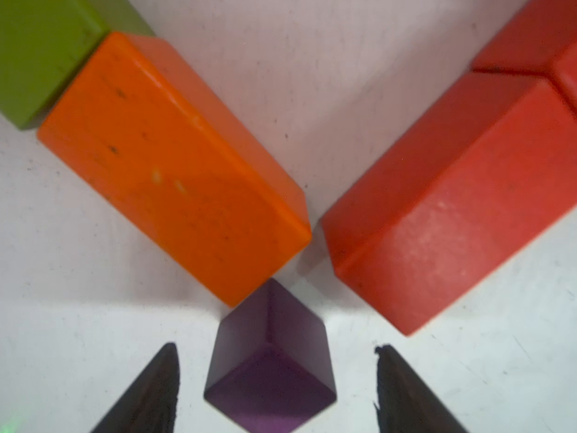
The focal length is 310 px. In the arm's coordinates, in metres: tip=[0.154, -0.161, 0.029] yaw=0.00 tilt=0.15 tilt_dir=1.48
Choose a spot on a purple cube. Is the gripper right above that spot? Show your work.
Purple cube: at (269, 380)
Spot straight below the gripper: (273, 361)
Offset right in the image ≈ -0.001 m
Offset up in the image ≈ 0.002 m
Image right, in the arm's axes = (cos(yaw), sin(yaw)) = (cos(0.00), sin(0.00)) = (1.000, 0.000)
Image up, in the arm's axes = (-sin(yaw), cos(yaw)) = (0.000, 1.000)
Move = offset right * image right + offset up * image up = -0.001 * (1.000, 0.000) + 0.002 * (0.000, 1.000) = (-0.001, 0.002) m
New position = tip + move = (0.154, -0.161) + (-0.001, 0.002) = (0.153, -0.159) m
Length of the move = sqrt((-0.001)^2 + 0.002^2) = 0.002 m
Lined up (within 0.02 m)? 0.002 < 0.02, so yes
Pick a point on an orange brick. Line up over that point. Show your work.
Orange brick: at (139, 126)
Spot straight below the gripper: (273, 361)
Offset right in the image ≈ -0.028 m
Offset up in the image ≈ 0.068 m
Image right, in the arm's axes = (cos(yaw), sin(yaw)) = (cos(0.00), sin(0.00)) = (1.000, 0.000)
Image up, in the arm's axes = (-sin(yaw), cos(yaw)) = (0.000, 1.000)
Move = offset right * image right + offset up * image up = -0.028 * (1.000, 0.000) + 0.068 * (0.000, 1.000) = (-0.028, 0.068) m
New position = tip + move = (0.154, -0.161) + (-0.028, 0.068) = (0.126, -0.093) m
Length of the move = sqrt((-0.028)^2 + 0.068^2) = 0.074 m
Already lined up (within 0.02 m)? 0.074 >= 0.02, so no
